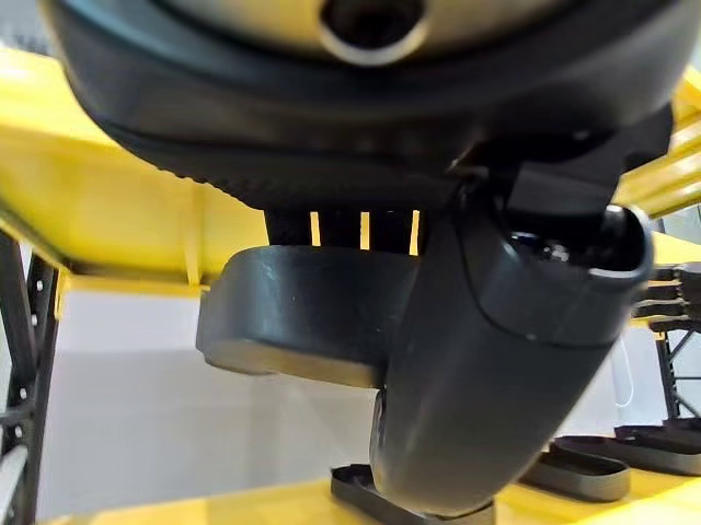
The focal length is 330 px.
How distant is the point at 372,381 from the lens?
8.9 centimetres

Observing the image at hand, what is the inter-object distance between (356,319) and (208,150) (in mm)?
53

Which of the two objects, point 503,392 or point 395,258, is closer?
point 503,392

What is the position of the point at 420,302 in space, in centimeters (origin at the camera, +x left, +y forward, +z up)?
(-1.2, 7.4, -0.6)

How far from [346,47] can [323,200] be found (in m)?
0.041

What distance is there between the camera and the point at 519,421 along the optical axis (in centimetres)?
6.8

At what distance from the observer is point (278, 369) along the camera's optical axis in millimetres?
96

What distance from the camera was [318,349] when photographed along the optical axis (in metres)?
0.088

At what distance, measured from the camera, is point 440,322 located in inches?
2.63

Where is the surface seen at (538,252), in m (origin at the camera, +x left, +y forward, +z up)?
(-0.028, 0.055, 0.004)

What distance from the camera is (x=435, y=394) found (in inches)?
2.75

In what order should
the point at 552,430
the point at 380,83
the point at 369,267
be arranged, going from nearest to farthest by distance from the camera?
the point at 380,83
the point at 552,430
the point at 369,267

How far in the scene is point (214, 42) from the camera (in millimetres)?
47

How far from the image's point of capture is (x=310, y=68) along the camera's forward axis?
0.048m

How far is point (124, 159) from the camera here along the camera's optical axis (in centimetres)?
13.3

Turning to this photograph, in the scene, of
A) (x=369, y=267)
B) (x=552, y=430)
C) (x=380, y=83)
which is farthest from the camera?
(x=369, y=267)

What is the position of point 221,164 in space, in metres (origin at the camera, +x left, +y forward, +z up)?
(0.027, 0.063, 0.021)

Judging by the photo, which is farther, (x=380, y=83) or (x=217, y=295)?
(x=217, y=295)

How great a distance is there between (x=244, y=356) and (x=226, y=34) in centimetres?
7.5

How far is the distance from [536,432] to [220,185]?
0.281 feet

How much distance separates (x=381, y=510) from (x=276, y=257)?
0.480ft

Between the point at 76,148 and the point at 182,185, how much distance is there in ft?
0.125
